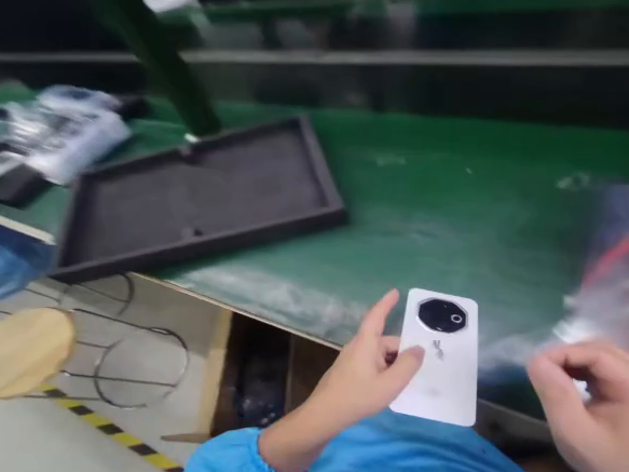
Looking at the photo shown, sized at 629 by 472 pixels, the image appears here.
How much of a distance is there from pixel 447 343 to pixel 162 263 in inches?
15.24

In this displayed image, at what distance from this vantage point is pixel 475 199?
1.504 ft

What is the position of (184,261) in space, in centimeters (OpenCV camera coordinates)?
(-18.2, 4.9, 48.6)

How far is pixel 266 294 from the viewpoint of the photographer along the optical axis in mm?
426

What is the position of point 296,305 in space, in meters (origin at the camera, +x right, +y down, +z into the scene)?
(-0.022, 0.112, 0.406)

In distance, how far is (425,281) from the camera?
39.1 centimetres

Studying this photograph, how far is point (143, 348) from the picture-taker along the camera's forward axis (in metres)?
1.232

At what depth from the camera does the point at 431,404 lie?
261mm

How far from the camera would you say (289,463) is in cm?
23.9

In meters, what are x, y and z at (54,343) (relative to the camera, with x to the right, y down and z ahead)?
(-0.648, 0.354, 0.807)

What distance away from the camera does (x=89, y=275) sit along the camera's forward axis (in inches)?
19.25

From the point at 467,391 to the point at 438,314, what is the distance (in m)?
0.100

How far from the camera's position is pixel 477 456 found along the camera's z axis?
1.070 feet

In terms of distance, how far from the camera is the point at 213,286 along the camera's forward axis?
1.499 feet
